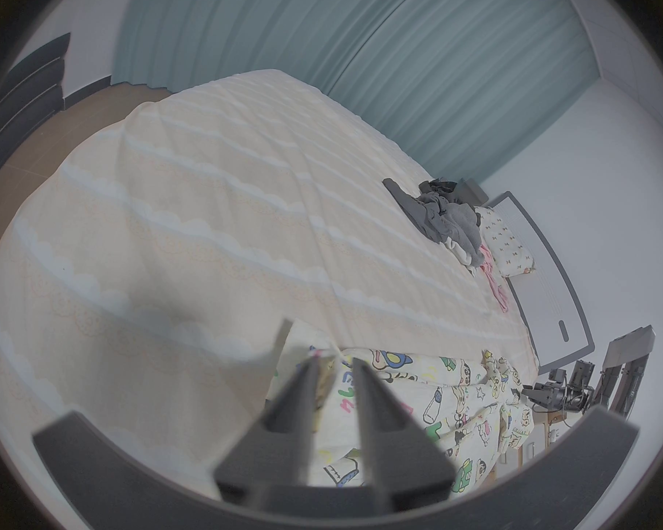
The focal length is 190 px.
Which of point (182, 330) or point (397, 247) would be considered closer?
point (182, 330)

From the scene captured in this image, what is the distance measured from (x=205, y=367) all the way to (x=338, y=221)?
212mm

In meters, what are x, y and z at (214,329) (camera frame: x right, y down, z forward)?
(-0.077, 0.043, 0.109)

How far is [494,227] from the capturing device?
118.4 centimetres

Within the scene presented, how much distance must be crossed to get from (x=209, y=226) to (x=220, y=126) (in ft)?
0.648

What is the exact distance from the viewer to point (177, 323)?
97 millimetres

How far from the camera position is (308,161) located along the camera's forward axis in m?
0.289

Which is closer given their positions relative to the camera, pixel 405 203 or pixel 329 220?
pixel 329 220

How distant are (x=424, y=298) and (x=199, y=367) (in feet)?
0.952

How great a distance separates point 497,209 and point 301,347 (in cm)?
204.1

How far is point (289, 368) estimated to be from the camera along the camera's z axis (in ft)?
0.322

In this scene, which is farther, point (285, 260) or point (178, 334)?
point (285, 260)

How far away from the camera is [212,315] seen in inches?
4.43

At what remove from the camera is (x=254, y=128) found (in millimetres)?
257

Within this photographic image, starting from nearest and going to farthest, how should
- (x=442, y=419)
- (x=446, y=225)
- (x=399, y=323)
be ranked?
(x=442, y=419) < (x=399, y=323) < (x=446, y=225)

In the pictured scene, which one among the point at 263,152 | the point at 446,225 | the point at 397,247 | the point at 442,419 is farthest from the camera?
the point at 446,225

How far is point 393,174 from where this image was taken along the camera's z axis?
0.524m

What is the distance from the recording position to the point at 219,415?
0.273 ft

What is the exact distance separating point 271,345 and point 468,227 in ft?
1.934

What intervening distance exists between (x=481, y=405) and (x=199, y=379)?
35.3 centimetres

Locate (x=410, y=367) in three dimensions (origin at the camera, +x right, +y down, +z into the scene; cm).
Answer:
(7.5, 9.8, 15.8)

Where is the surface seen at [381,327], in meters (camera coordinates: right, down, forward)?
(0.053, 0.068, 0.194)

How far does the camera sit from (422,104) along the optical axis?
100.5cm
